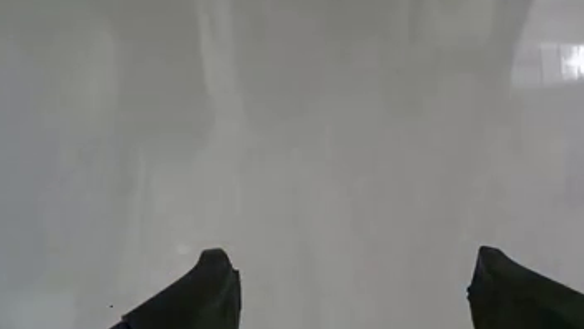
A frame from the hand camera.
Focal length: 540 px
Is it point 243,19 or point 392,206 that's closer to the camera? Answer: point 392,206
Is it point 576,316 or point 284,170 that's closer to the camera? Answer: point 576,316
How far off is point 284,170 from point 339,118, in centimeters? Answer: 4 cm
Point 415,163 is how far from the camera, in centimeters? Answer: 23 cm
